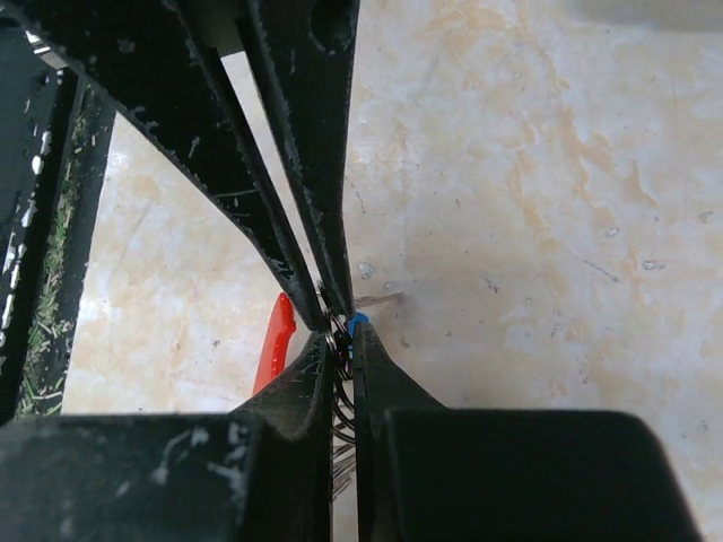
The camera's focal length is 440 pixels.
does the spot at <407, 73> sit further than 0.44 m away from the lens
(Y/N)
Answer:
N.
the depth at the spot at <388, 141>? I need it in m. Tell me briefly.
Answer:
The spot at <388, 141> has a depth from the camera of 0.250 m.
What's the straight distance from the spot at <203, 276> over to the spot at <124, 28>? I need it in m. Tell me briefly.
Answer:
Going straight from the spot at <203, 276> to the spot at <124, 28> covers 0.196 m.
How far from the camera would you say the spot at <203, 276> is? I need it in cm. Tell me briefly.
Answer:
From where the picture was taken, the spot at <203, 276> is about 24.7 cm away.
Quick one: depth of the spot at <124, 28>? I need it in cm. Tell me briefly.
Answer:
The distance from the camera to the spot at <124, 28> is 6.1 cm.
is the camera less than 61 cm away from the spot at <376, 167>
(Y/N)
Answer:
Y.
